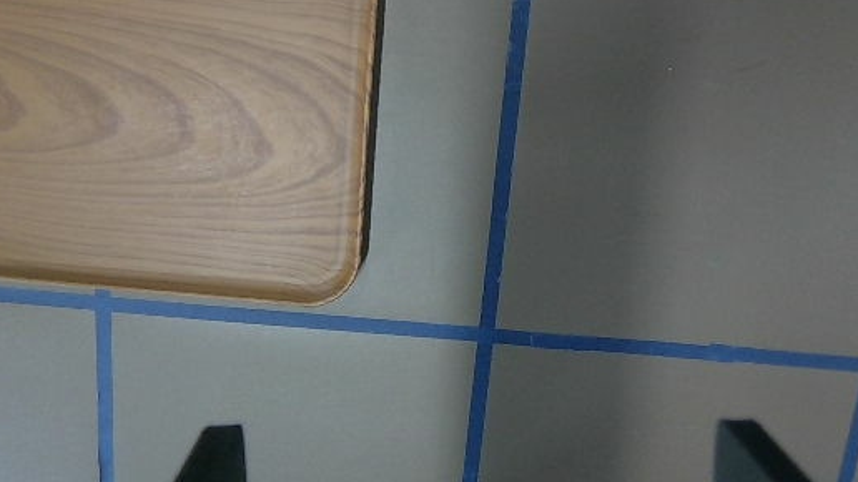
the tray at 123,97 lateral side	Left
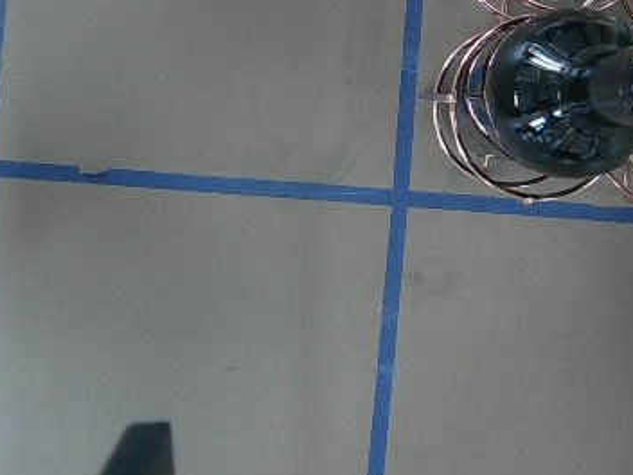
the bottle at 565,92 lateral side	Right
